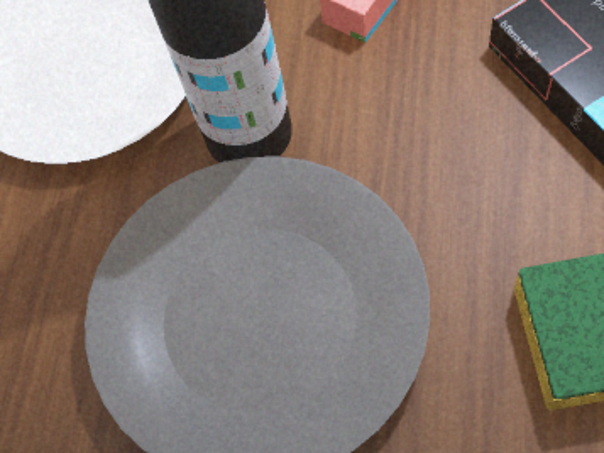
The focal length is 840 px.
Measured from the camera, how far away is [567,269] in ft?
1.988

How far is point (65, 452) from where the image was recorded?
62.5cm

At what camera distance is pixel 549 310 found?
1.949ft

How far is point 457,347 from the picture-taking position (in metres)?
0.627

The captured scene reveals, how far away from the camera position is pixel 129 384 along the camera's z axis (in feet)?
2.051

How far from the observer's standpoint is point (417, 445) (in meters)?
0.598

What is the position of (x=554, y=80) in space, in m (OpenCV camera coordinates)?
(0.201, -0.116, 0.676)

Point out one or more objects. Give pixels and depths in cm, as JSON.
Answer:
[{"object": "sponge", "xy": [577, 332], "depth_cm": 58.5}]

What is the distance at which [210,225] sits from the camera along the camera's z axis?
68.6cm

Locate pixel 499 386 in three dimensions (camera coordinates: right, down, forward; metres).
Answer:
(0.145, 0.118, 0.610)

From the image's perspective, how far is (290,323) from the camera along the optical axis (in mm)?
646
